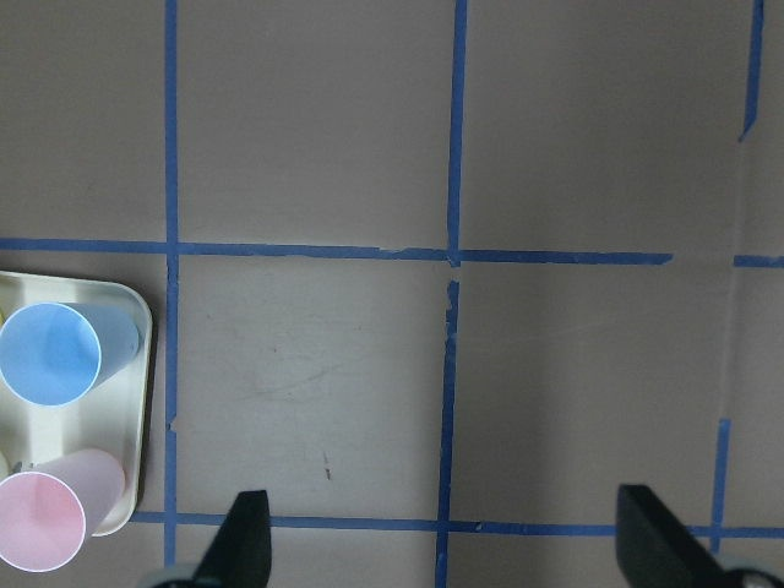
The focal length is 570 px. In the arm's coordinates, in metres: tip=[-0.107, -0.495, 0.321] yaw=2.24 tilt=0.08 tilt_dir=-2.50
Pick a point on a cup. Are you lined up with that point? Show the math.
Cup: at (55, 502)
Spot straight below the gripper: (412, 350)
Offset right in the picture ≈ -0.297 m
Offset up in the picture ≈ -0.118 m
Picture right, in the arm's axes = (cos(yaw), sin(yaw)) = (cos(2.24), sin(2.24)) = (-0.620, 0.784)
Picture up, in the arm's axes = (-sin(yaw), cos(yaw)) = (-0.784, -0.620)
Move = offset right × picture right + offset up × picture up = -0.297 × (-0.620, 0.784) + (-0.118) × (-0.784, -0.620) = (0.277, -0.160) m
Goal = tip + move = (-0.107, -0.495) + (0.277, -0.160) = (0.170, -0.655) m
Distance to move = √(0.277² + (-0.160)²) = 0.320 m
Lined up (within 0.02 m)? 0.320 ≥ 0.02, so no
